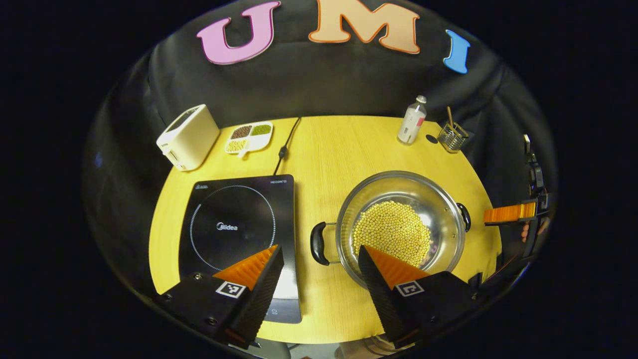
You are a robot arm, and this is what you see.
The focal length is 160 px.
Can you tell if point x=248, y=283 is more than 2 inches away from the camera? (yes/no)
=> Yes.
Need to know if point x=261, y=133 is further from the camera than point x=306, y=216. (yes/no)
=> Yes.
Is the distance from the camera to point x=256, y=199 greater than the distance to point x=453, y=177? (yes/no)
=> No.
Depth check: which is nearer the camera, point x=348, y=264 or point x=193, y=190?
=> Point x=348, y=264.
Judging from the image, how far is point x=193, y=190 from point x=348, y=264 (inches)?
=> Roughly 14.7 inches.
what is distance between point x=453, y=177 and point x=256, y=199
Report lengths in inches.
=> Roughly 21.0 inches.
